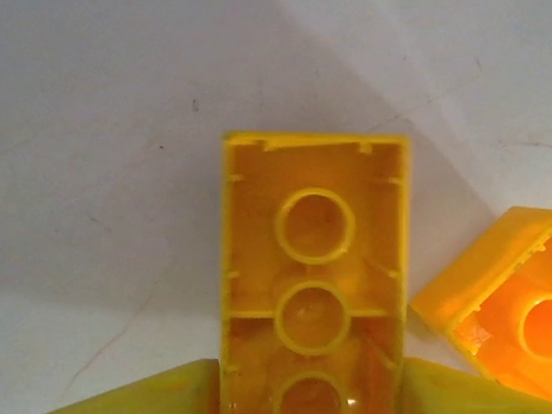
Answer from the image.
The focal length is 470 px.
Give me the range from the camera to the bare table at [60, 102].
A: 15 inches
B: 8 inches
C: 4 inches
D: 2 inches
C
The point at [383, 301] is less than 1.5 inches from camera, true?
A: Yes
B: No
B
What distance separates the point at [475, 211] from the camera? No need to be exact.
4 inches.
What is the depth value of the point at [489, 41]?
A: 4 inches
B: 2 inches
A
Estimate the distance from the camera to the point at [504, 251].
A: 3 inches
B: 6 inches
A
